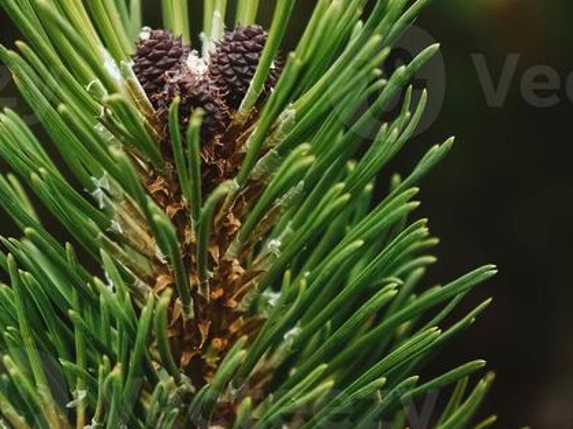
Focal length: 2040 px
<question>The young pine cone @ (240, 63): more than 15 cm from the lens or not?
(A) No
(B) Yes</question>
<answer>B</answer>
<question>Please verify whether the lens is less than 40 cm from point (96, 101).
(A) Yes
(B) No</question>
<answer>A</answer>
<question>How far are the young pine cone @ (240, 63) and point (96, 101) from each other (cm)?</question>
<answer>2.1 cm</answer>
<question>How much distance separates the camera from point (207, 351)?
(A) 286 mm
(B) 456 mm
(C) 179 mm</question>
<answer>A</answer>
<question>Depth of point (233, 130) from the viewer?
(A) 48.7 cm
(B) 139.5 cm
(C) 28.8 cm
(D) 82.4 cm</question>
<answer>C</answer>
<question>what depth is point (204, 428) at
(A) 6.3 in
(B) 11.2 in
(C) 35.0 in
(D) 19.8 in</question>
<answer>B</answer>
